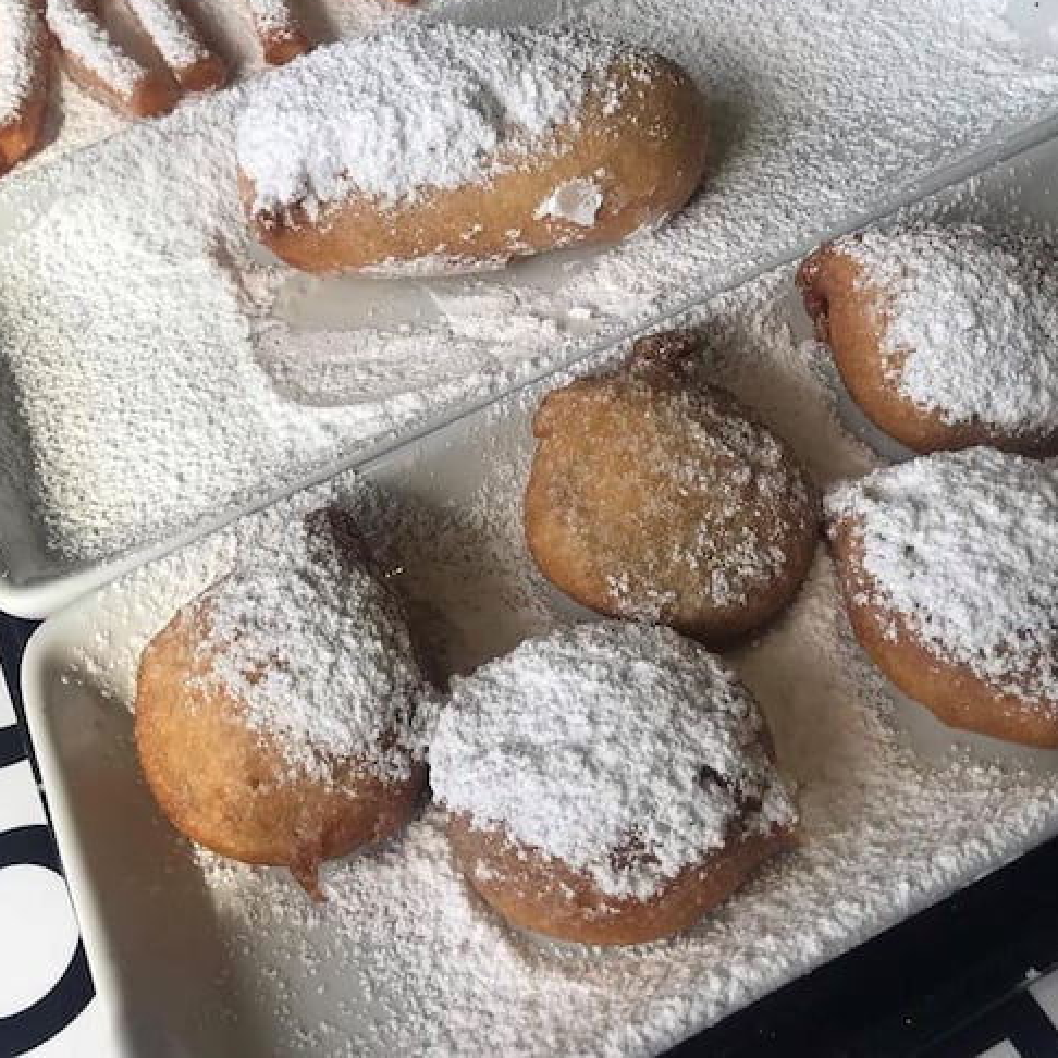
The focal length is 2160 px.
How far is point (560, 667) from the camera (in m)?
0.415
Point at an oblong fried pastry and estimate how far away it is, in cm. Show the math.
Pixel: (464, 146)
Edge pixels: (242, 168), (704, 125)
Apparent span = √((704 − 242)² + (168 − 125)²) = 464 px
Physical span ≈ 10.6 cm
Depth = focal length × physical span ÷ apparent span = 2160 × 10.6 ÷ 464 = 49.3 cm
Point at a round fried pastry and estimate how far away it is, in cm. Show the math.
Pixel: (284, 708)
Edge pixels: (257, 860), (318, 517)
Apparent span = √((318 − 257)² + (860 − 517)²) = 348 px
Physical span ≈ 6.8 cm
Depth = focal length × physical span ÷ apparent span = 2160 × 6.8 ÷ 348 = 42.2 cm
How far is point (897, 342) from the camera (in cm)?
45.6
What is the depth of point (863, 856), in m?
0.405
